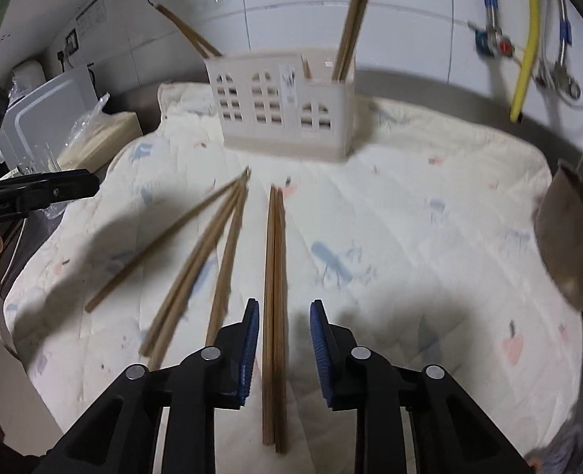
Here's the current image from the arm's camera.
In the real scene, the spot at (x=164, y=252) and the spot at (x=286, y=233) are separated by 0.119 m, point to point.
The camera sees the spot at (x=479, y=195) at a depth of 0.258 m.
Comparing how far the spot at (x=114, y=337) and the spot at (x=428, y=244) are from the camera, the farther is the spot at (x=428, y=244).
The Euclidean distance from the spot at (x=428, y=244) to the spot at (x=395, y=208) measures 0.055 m.
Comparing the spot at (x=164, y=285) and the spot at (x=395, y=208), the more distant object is the spot at (x=395, y=208).
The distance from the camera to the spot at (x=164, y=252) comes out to 0.222 m.
